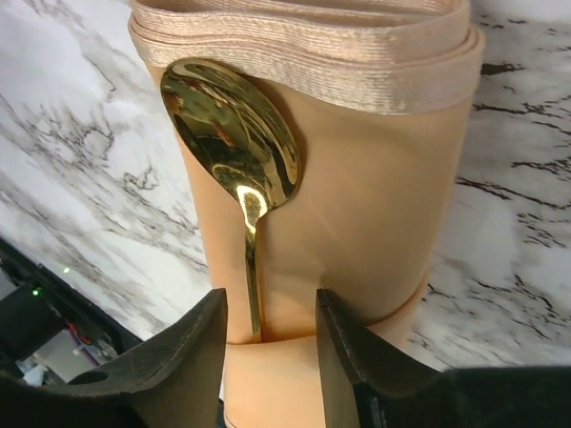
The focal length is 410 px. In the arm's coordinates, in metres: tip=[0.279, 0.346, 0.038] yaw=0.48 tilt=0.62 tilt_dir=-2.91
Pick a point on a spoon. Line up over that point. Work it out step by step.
Spoon: at (225, 121)
Spot straight below the gripper: (278, 291)
Offset right in the picture ≈ -0.004 m
Offset up in the picture ≈ 0.070 m
Picture right, in the arm's axes = (cos(yaw), sin(yaw)) = (cos(0.48), sin(0.48)) = (0.887, 0.462)
Picture up, in the arm's axes = (-sin(yaw), cos(yaw)) = (-0.462, 0.887)
Move = offset right · picture right + offset up · picture up = -0.004 · (0.887, 0.462) + 0.070 · (-0.462, 0.887) = (-0.036, 0.060) m
Goal = tip + move = (0.279, 0.346) + (-0.036, 0.060) = (0.243, 0.406) m
Length of the move = √((-0.036)² + 0.060²) = 0.070 m
Lined up already (within 0.02 m)? 0.070 ≥ 0.02, so no
